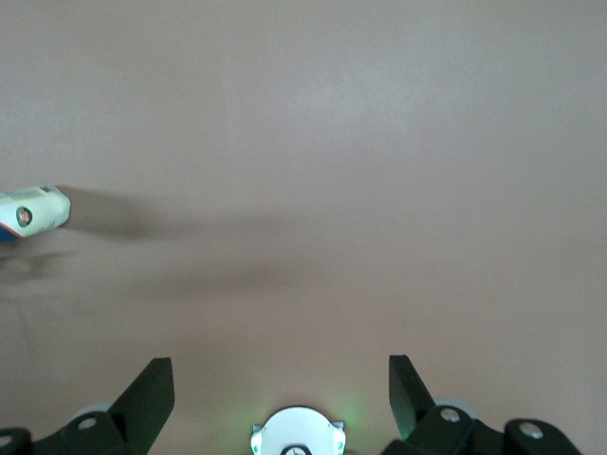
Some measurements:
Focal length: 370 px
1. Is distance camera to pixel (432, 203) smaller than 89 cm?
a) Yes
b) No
a
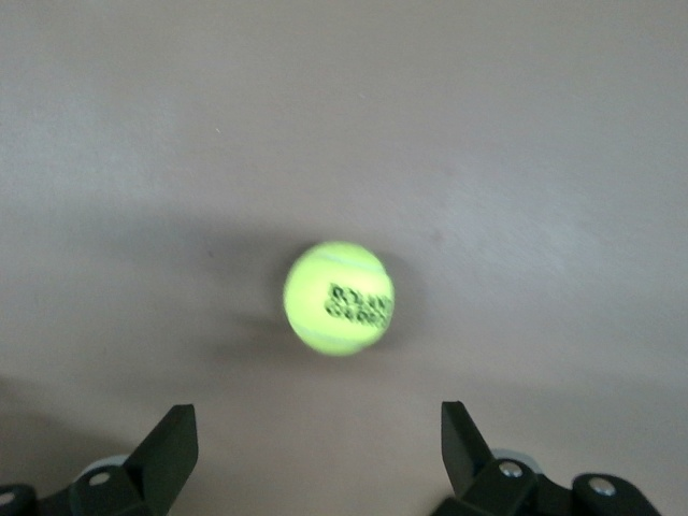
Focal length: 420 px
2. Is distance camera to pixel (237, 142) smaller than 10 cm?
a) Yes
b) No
b
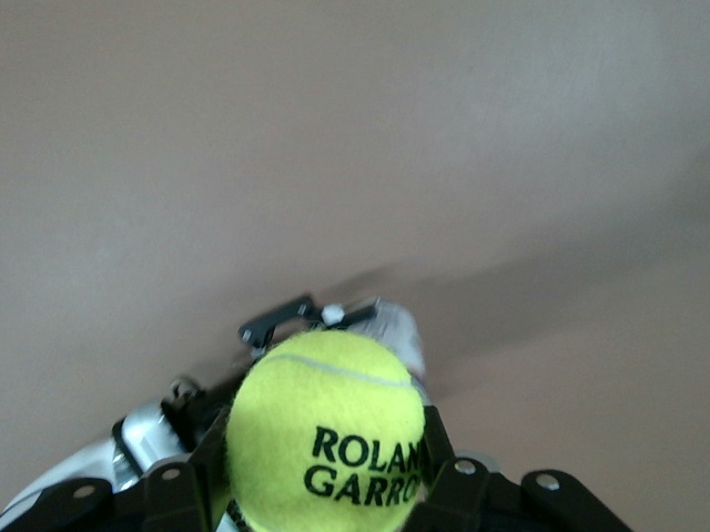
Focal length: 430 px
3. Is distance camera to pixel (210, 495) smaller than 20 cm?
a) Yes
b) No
a
